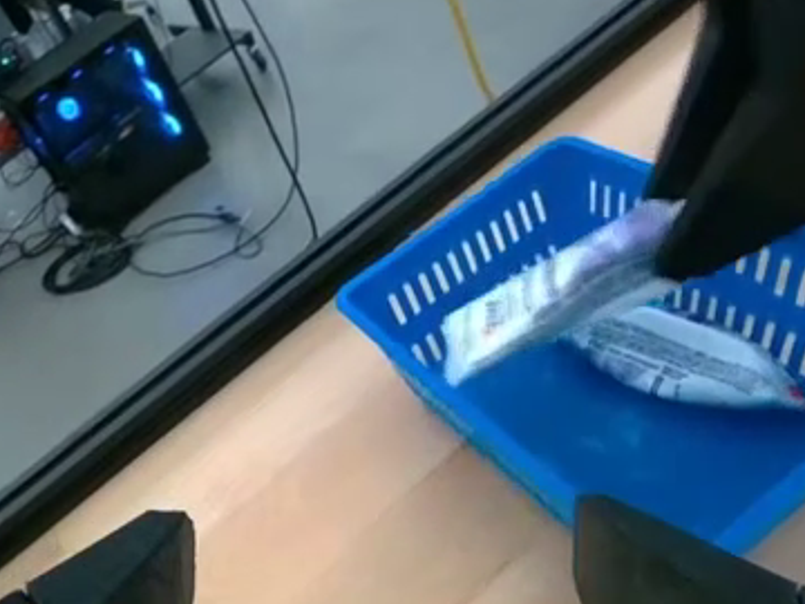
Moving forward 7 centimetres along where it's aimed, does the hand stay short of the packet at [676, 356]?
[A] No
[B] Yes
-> B
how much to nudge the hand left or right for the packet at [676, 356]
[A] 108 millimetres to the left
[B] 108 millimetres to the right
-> B
